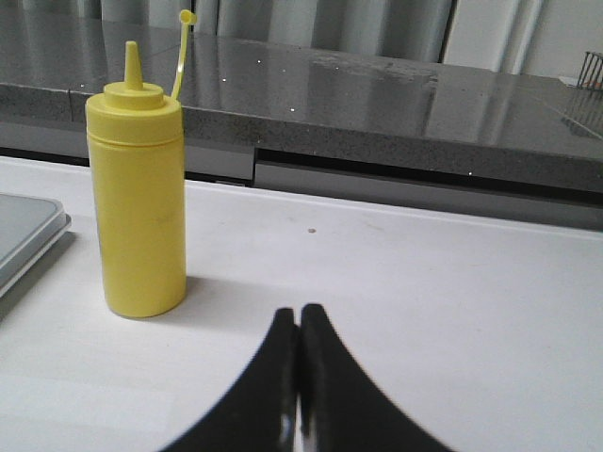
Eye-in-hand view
end effector move to the yellow bottle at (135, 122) (L/R, U/D, F/B) ... left: 10.7cm, up: 2.3cm, forward: 19.4cm
